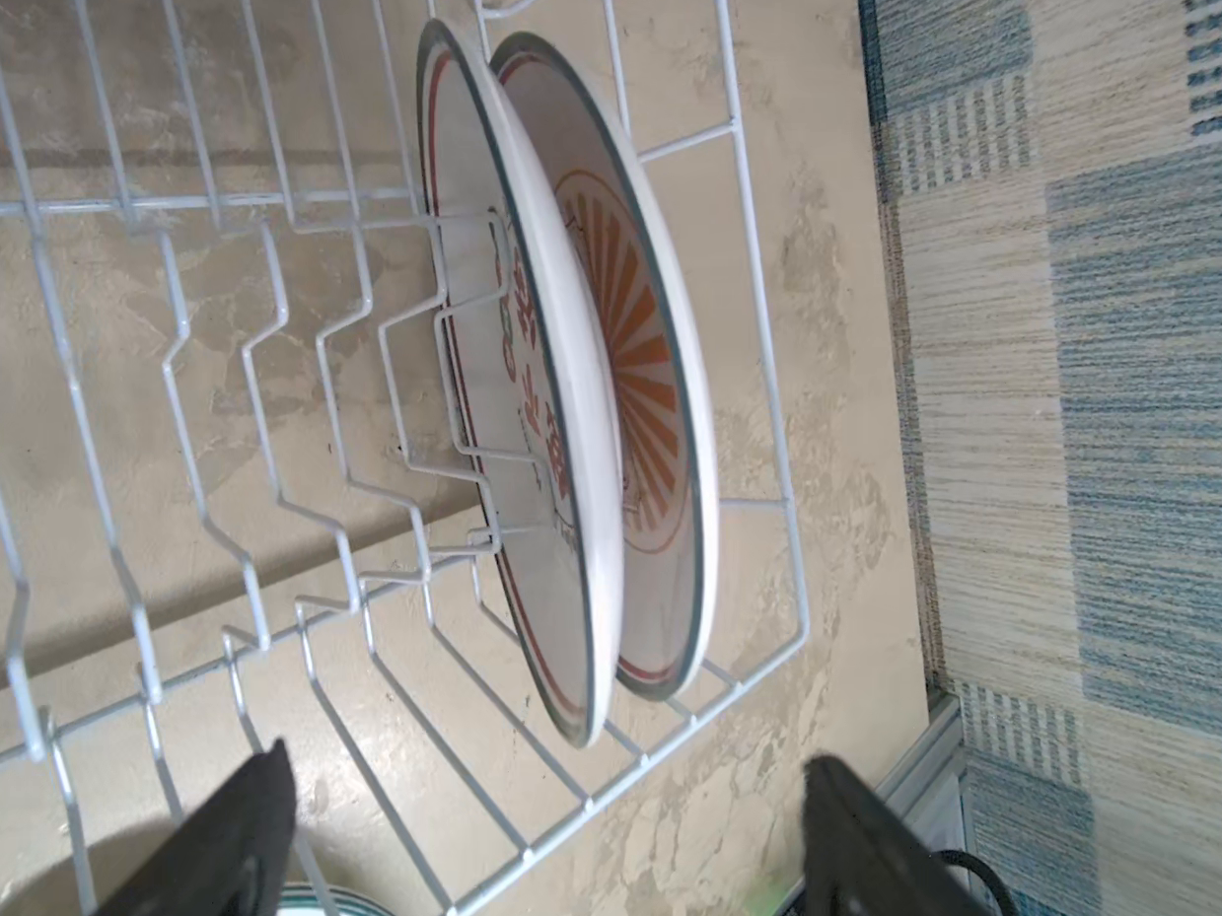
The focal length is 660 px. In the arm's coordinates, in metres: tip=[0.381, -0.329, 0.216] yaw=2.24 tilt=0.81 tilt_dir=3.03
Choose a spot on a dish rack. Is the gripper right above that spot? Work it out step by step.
Dish rack: pixel (337, 208)
Going straight down, the gripper lands at: (225, 596)
Error right in the image: about 0.036 m
Error up in the image: about 0.145 m
Image right, in the arm's axes = (cos(yaw), sin(yaw)) = (cos(2.24), sin(2.24)) = (-0.620, 0.784)
Image up, in the arm's axes = (-sin(yaw), cos(yaw)) = (-0.784, -0.620)
Move = error right * image right + error up * image up = 0.036 * (-0.620, 0.784) + 0.145 * (-0.784, -0.620) = (-0.136, -0.062) m
New position = tip + move = (0.381, -0.329) + (-0.136, -0.062) = (0.245, -0.391) m
Distance to move = sqrt((-0.136)^2 + (-0.062)^2) = 0.149 m
Lined up (within 0.02 m)? 0.149 >= 0.02, so no
